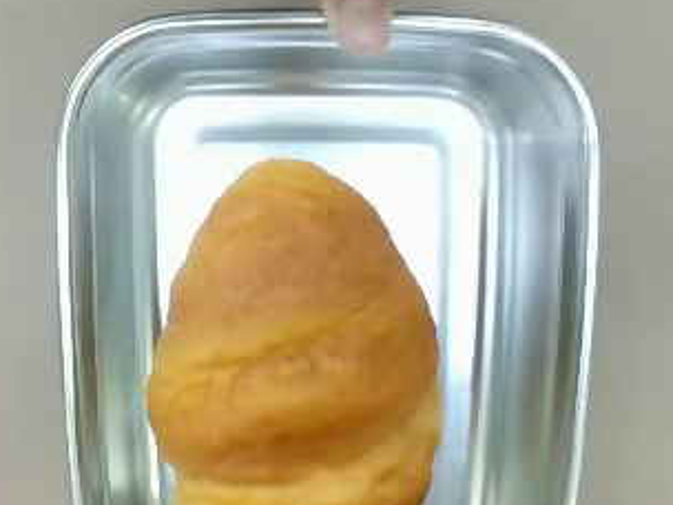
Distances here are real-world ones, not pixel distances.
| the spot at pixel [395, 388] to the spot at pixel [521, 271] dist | 13 centimetres |
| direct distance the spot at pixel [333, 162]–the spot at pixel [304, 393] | 14 centimetres |
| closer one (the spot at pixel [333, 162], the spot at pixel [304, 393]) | the spot at pixel [304, 393] |
